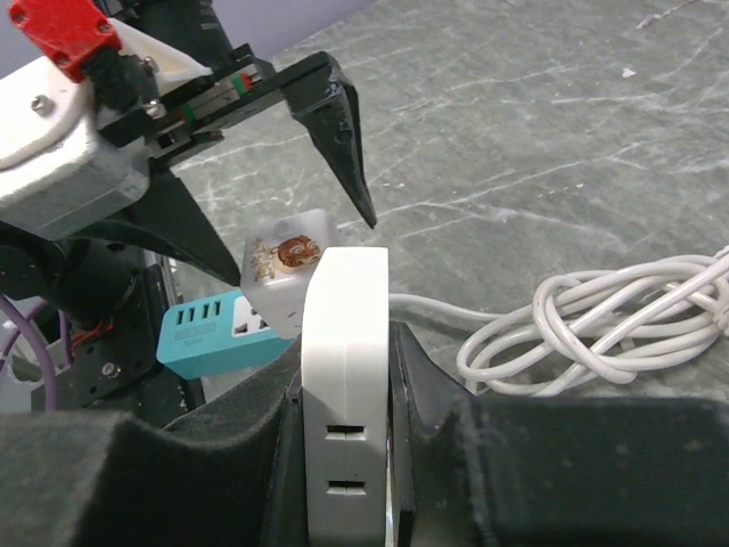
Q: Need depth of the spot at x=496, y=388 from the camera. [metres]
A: ~0.299 m
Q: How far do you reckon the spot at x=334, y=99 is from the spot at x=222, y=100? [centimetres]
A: ~4.4 cm
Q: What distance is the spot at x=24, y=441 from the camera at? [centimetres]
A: ~3.2 cm
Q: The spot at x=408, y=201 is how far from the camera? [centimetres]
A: ~41.5 cm
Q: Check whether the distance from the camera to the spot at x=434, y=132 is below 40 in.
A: Yep
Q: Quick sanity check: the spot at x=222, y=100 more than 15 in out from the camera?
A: Nope
